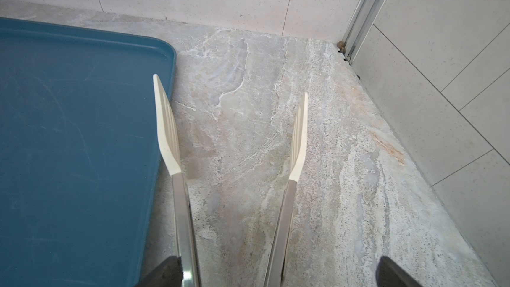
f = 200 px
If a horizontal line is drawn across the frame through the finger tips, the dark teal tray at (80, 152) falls above it.
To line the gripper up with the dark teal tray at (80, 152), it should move 16.0cm left and 1.5cm up.
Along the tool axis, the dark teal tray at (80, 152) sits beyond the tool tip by 9.0cm.
